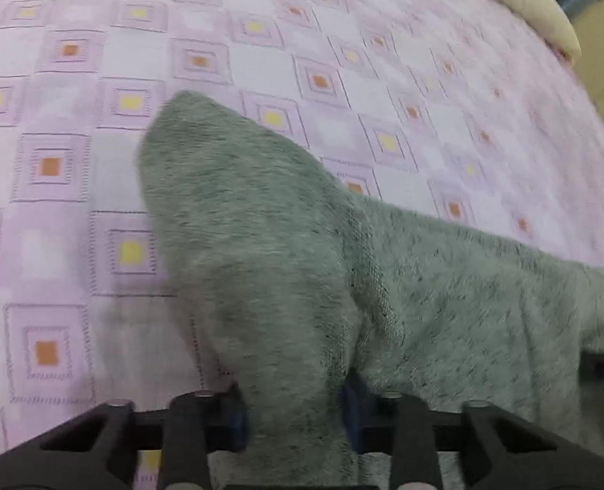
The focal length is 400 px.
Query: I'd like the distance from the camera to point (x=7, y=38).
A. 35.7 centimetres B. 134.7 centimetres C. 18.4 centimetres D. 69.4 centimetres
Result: C
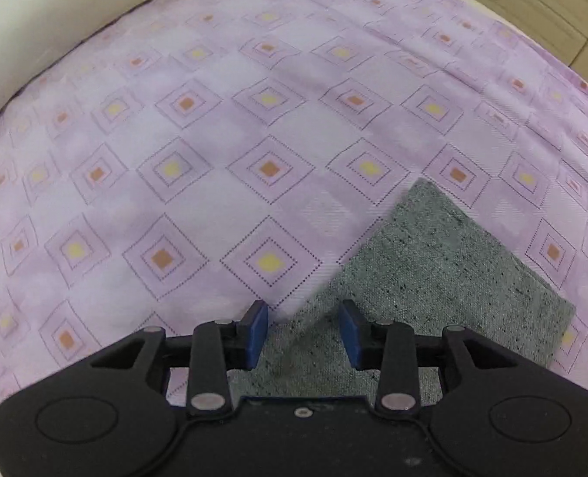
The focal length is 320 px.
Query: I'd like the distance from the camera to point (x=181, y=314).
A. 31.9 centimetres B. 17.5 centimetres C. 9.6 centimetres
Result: B
